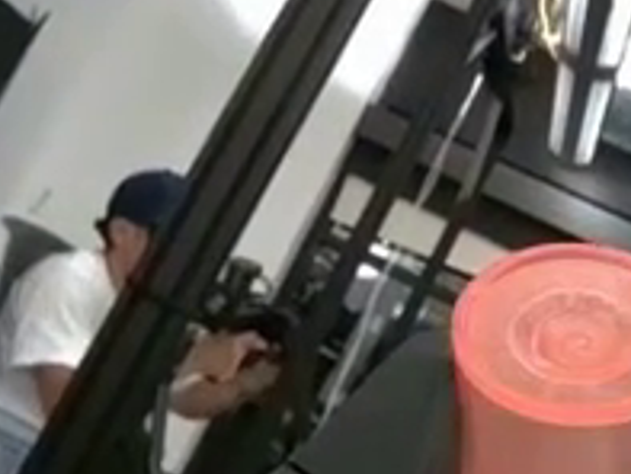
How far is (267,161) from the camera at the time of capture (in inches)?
24.14

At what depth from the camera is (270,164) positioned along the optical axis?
0.613m

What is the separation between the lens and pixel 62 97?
12.612 feet

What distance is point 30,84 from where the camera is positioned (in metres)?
3.873

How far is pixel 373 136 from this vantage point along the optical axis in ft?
12.363

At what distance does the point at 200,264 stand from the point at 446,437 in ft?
1.680

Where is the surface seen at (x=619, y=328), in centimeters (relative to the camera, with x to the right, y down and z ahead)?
(2.9, 0.9, 9.5)

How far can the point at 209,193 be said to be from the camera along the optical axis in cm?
60.4

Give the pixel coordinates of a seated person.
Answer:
(65, 357)

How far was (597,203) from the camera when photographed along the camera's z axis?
4162 millimetres

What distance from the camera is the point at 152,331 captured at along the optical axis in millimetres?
589

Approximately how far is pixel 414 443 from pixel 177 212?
0.530m

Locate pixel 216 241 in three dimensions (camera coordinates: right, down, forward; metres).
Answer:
(-0.053, 0.002, 0.602)

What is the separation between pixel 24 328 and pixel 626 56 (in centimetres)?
209.9
